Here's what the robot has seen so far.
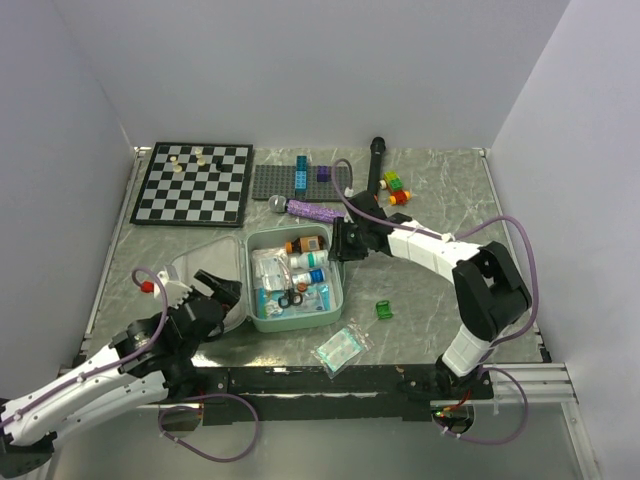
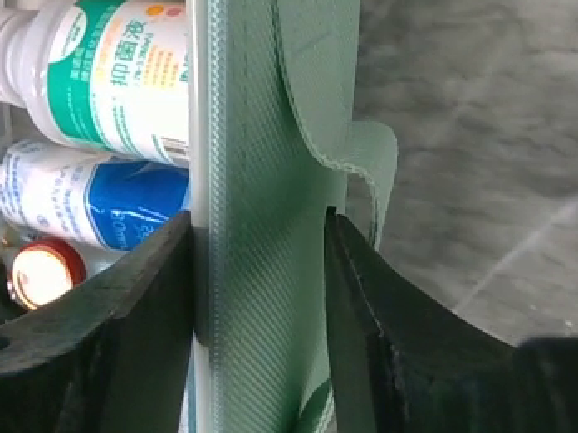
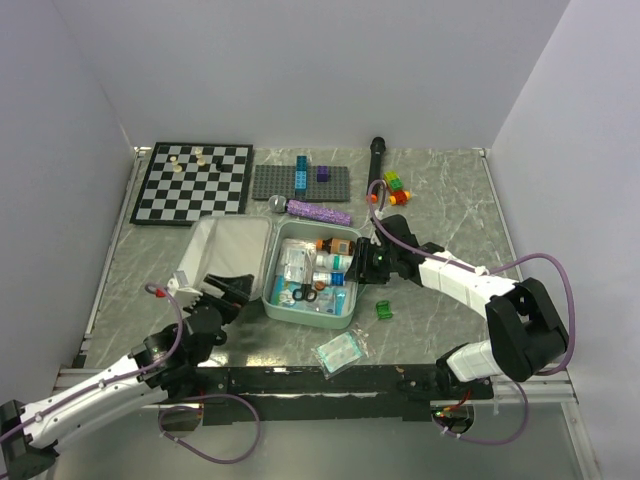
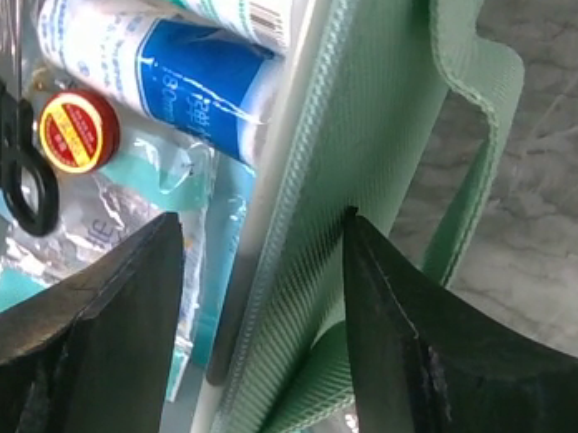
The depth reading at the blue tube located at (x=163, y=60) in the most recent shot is 0.165m.
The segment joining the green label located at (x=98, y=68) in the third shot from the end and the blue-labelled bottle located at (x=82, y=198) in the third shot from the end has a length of 0.048m.
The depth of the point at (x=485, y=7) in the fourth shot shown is 0.154m.
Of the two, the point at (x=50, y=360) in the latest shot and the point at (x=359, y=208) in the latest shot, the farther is the point at (x=359, y=208) in the latest shot.
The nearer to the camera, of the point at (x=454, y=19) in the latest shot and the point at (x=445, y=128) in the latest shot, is the point at (x=454, y=19) in the latest shot.
